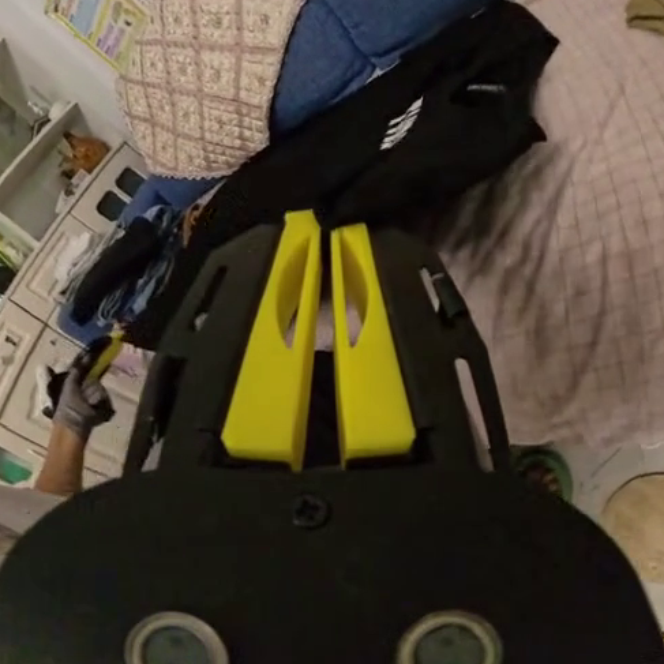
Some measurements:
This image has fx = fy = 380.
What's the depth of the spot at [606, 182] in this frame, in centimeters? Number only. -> 28.5
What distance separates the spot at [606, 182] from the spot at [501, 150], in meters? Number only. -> 0.131
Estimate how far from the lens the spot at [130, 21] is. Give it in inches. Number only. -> 49.5
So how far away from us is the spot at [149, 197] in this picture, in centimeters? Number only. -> 155.1
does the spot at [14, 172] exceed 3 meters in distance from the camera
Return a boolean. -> false
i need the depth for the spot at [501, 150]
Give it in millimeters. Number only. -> 373
